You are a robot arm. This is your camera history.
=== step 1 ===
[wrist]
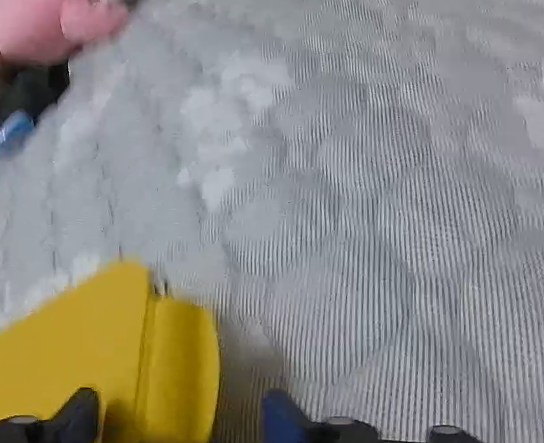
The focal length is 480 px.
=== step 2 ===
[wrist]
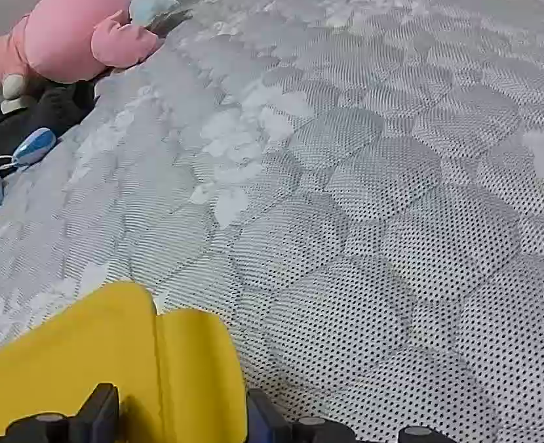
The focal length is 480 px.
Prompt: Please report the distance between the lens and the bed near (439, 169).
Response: 27.5 cm

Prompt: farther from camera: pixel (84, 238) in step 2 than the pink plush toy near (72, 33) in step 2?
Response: nope

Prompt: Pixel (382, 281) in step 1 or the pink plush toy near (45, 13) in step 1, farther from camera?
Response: the pink plush toy near (45, 13) in step 1

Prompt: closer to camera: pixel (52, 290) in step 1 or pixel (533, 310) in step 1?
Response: pixel (533, 310) in step 1

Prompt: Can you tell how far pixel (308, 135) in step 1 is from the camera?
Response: 32.5 cm

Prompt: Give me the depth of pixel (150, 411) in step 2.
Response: 13.5 cm

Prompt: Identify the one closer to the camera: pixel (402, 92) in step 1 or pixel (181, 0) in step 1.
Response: pixel (402, 92) in step 1

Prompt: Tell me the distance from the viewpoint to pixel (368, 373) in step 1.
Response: 19.6 cm

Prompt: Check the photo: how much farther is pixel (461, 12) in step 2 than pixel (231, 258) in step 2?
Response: 10.9 cm

